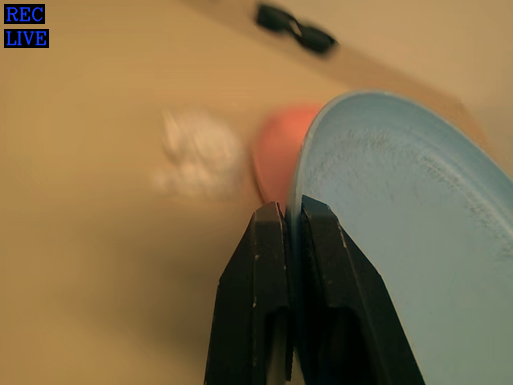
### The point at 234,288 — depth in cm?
It's roughly 6.3 centimeters from the lens.

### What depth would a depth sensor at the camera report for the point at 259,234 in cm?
The camera is 7.2 centimeters from the point at 259,234.

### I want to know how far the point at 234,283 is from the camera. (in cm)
Its depth is about 6.4 centimeters.

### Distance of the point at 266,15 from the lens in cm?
About 48.3 centimeters from the camera.

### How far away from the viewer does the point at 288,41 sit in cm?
Approximately 50.3 centimeters.

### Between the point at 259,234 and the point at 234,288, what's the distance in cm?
Best guess: 1.4 centimeters.

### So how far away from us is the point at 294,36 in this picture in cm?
Somewhere near 49.5 centimeters.

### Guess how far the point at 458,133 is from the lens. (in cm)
It's 18.7 centimeters away.

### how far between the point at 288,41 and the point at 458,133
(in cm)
About 38.2 centimeters, straight-line.

